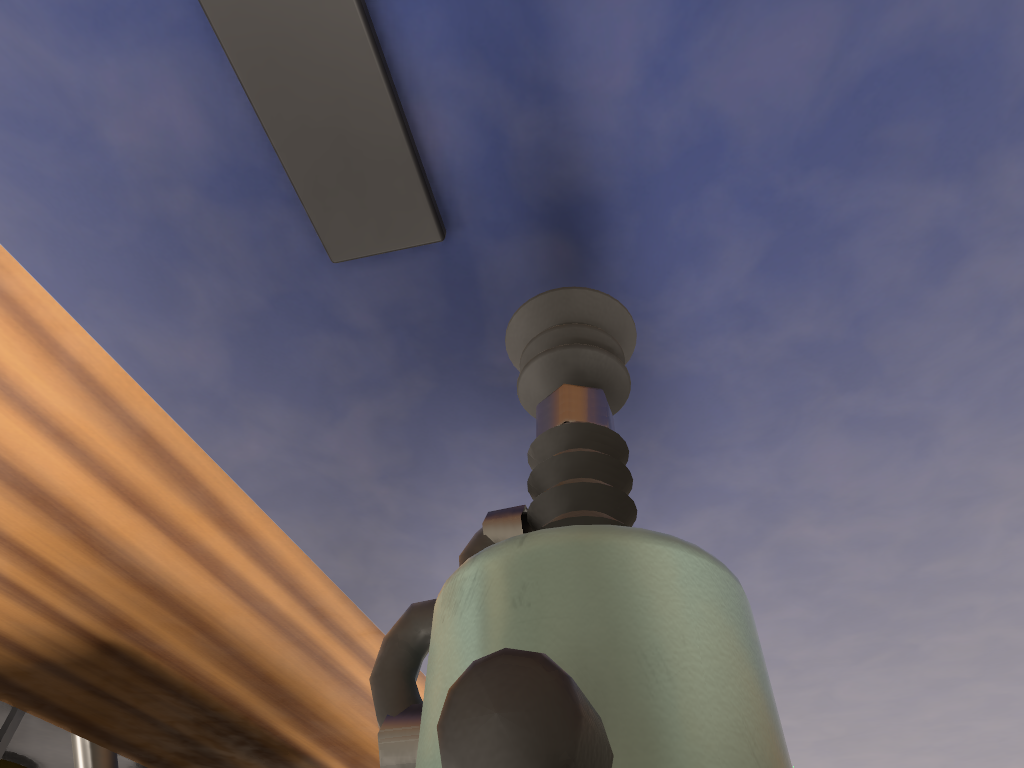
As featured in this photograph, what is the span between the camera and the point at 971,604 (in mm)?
468

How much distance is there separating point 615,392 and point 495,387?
0.712ft

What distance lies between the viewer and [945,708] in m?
0.602

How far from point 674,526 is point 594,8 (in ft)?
0.984

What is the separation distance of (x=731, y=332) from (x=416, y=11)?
0.613ft

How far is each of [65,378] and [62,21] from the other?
201 millimetres

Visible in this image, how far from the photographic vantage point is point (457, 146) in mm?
242

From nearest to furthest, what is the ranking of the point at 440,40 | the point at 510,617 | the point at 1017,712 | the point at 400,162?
the point at 510,617 → the point at 440,40 → the point at 400,162 → the point at 1017,712

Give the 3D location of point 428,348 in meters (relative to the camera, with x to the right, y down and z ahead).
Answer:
(-0.040, -0.017, 0.311)

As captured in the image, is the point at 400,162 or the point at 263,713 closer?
the point at 400,162

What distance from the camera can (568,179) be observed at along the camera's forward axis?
0.250 m

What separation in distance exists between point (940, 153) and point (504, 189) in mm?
162

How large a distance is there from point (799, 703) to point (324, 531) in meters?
0.472

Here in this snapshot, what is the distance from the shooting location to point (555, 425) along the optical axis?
0.102 metres

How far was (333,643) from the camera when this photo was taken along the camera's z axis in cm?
56.8

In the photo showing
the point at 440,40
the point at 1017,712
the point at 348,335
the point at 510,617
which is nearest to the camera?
the point at 510,617

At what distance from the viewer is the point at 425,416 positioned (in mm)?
344

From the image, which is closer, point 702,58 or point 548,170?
point 702,58

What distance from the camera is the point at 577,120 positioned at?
0.234 metres

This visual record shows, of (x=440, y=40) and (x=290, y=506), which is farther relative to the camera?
(x=290, y=506)

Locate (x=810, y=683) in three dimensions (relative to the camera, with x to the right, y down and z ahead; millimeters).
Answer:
(262, 263, 570)

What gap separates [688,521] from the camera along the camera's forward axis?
0.405 m

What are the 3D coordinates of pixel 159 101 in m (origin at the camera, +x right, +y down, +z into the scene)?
(-0.126, -0.101, 0.233)
